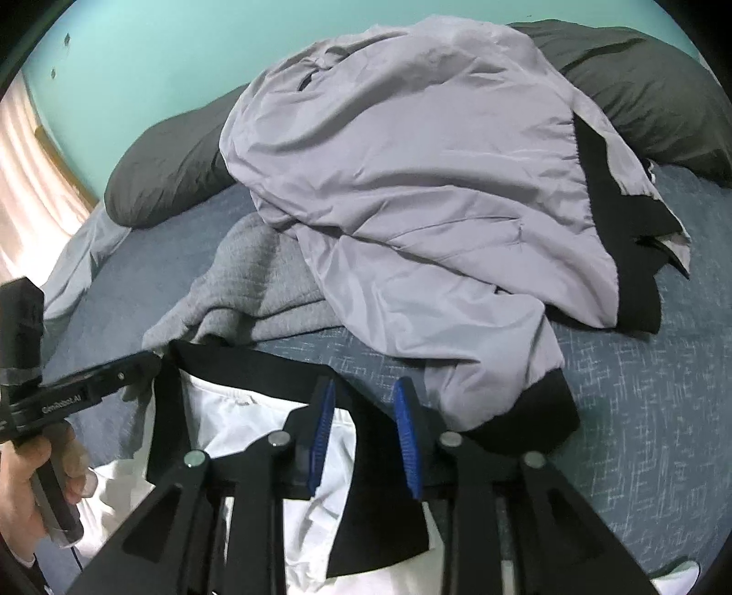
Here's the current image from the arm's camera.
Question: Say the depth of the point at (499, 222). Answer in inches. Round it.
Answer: It's 6 in away.

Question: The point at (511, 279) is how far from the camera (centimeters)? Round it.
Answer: Close to 15 cm.

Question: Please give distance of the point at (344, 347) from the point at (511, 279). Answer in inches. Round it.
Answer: Somewhere around 5 in.

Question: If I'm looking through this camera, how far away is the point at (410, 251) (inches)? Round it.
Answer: 7 in from the camera.

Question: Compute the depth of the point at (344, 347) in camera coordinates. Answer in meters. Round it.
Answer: Depth: 0.20 m.

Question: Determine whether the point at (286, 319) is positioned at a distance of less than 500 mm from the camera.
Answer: yes

